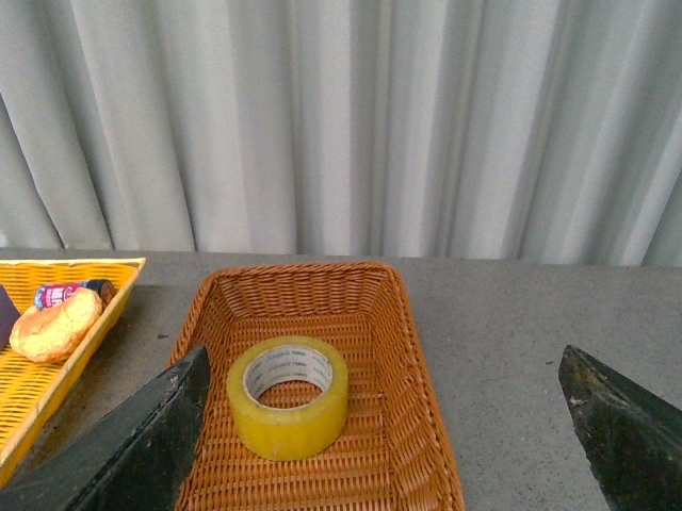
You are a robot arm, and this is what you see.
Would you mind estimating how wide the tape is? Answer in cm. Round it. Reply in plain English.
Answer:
The breadth of the tape is about 10 cm.
